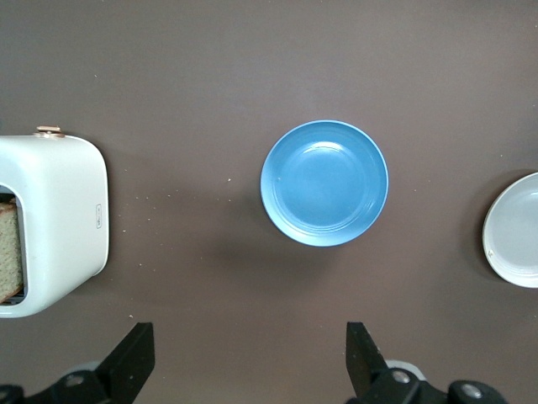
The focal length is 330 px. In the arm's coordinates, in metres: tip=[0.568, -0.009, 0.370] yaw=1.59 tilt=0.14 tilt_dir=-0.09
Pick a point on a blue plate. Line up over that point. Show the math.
Blue plate: at (324, 172)
Where the gripper would land: (268, 192)
Error right in the picture: about 0.090 m
Error up in the picture: about 0.028 m
Picture right, in the arm's axes = (cos(yaw), sin(yaw)) = (cos(1.59), sin(1.59)) = (-0.019, 1.000)
Picture up, in the arm's axes = (-sin(yaw), cos(yaw)) = (-1.000, -0.019)
Move = error right * picture right + error up * picture up = 0.090 * (-0.019, 1.000) + 0.028 * (-1.000, -0.019) = (-0.030, 0.089) m
Target = tip + move = (0.568, -0.009) + (-0.030, 0.089) = (0.538, 0.080) m
Distance to move = sqrt((-0.030)^2 + 0.089^2) = 0.094 m
Lined up before the move (within 0.02 m)? 0.094 >= 0.02, so no
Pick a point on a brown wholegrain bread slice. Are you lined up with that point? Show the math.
Brown wholegrain bread slice: at (10, 243)
Where the gripper would land: (268, 192)
Error right in the picture: about -0.300 m
Error up in the picture: about -0.024 m
Picture right, in the arm's axes = (cos(yaw), sin(yaw)) = (cos(1.59), sin(1.59)) = (-0.019, 1.000)
Picture up, in the arm's axes = (-sin(yaw), cos(yaw)) = (-1.000, -0.019)
Move = error right * picture right + error up * picture up = -0.300 * (-0.019, 1.000) + (-0.024) * (-1.000, -0.019) = (0.030, -0.300) m
Target = tip + move = (0.568, -0.009) + (0.030, -0.300) = (0.598, -0.309) m
Distance to move = sqrt(0.030^2 + (-0.300)^2) = 0.301 m
Lined up (within 0.02 m)? 0.301 >= 0.02, so no
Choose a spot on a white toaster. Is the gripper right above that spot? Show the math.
White toaster: at (53, 172)
Where the gripper would land: (268, 192)
Error right in the picture: about -0.260 m
Error up in the picture: about 0.055 m
Picture right, in the arm's axes = (cos(yaw), sin(yaw)) = (cos(1.59), sin(1.59)) = (-0.019, 1.000)
Picture up, in the arm's axes = (-sin(yaw), cos(yaw)) = (-1.000, -0.019)
Move = error right * picture right + error up * picture up = -0.260 * (-0.019, 1.000) + 0.055 * (-1.000, -0.019) = (-0.050, -0.261) m
Target = tip + move = (0.568, -0.009) + (-0.050, -0.261) = (0.518, -0.270) m
Distance to move = sqrt((-0.050)^2 + (-0.261)^2) = 0.266 m
Lined up (within 0.02 m)? 0.266 >= 0.02, so no
